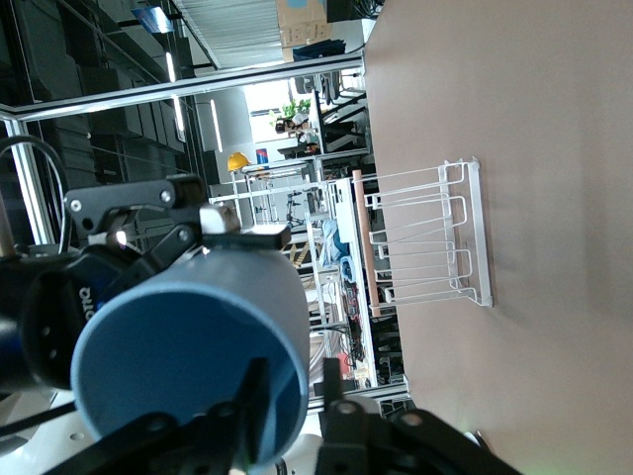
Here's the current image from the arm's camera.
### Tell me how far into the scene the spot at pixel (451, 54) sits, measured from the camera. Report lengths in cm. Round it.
61 centimetres

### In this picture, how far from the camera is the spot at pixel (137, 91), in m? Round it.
1.25 metres

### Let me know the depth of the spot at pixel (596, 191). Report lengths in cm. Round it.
35 centimetres

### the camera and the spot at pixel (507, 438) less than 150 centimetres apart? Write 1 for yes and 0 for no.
1

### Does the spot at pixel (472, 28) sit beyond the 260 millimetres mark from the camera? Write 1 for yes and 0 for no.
1

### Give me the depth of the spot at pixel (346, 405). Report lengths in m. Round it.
0.12 metres

